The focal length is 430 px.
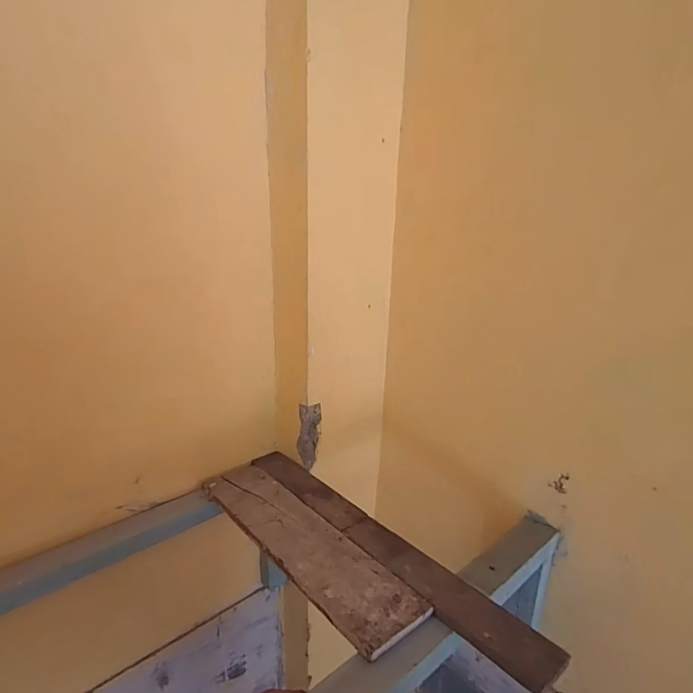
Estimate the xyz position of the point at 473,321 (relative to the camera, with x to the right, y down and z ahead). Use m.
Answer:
(0.247, -0.042, 0.887)

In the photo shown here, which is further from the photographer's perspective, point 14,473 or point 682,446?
point 14,473

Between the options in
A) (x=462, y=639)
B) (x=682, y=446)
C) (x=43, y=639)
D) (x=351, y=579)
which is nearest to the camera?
(x=462, y=639)

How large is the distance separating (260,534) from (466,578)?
0.335 m

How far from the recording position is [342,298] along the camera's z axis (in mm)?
896

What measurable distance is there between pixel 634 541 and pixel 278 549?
1.934 ft

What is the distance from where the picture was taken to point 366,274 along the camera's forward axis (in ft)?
3.065

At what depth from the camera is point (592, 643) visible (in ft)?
2.473

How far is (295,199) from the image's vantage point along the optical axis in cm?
81.7

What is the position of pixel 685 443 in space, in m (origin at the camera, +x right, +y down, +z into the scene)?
(0.513, 0.153, 0.680)

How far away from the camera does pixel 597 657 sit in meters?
0.746

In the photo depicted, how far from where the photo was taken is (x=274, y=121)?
83.5 centimetres

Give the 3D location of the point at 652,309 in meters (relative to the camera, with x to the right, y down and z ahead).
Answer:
(0.461, -0.049, 0.701)

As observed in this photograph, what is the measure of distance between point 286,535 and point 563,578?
1.738ft

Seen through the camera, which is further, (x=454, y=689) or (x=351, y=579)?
(x=454, y=689)

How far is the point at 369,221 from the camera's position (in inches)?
36.32

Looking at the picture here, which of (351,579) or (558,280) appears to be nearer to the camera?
(351,579)

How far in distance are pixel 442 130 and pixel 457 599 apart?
0.796 metres

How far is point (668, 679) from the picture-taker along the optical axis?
67.4 centimetres

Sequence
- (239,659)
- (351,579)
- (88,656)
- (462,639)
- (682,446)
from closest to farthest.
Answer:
(462,639) → (351,579) → (682,446) → (88,656) → (239,659)

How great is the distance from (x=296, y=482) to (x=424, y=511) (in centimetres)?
32.8

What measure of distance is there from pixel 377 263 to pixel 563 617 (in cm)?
78.2

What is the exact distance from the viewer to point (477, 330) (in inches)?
34.65
